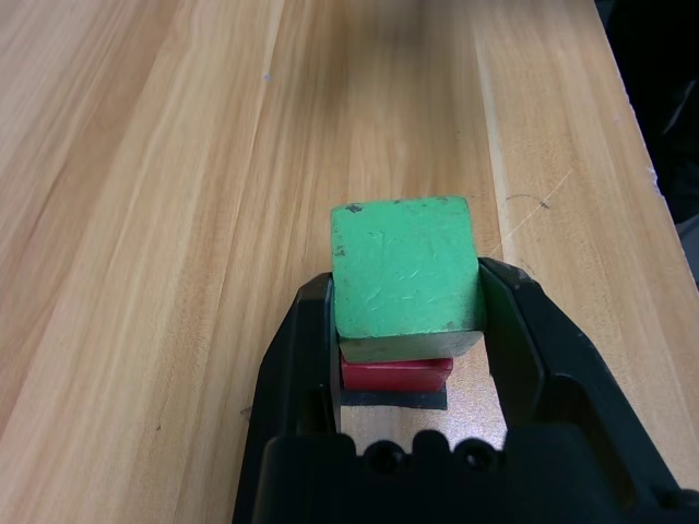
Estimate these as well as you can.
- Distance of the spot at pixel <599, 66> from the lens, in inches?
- Somewhere near 11.1 in.
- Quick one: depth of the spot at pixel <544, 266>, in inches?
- The depth is 8.4 in.
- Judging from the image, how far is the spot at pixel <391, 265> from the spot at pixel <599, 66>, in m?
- Close to 0.258 m.
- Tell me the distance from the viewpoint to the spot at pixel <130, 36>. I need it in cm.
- 29.7 cm, roughly.
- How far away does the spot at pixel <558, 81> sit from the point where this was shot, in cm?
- Roughly 27.6 cm.
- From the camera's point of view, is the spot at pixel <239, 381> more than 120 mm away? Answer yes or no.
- Yes.
